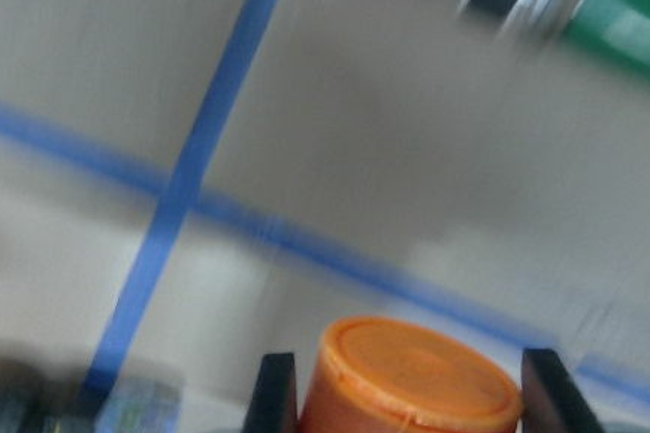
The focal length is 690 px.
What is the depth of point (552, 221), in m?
0.263
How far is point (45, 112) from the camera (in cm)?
24.2
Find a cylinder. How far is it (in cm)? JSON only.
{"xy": [410, 414], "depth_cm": 13.4}
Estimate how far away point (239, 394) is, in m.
0.257
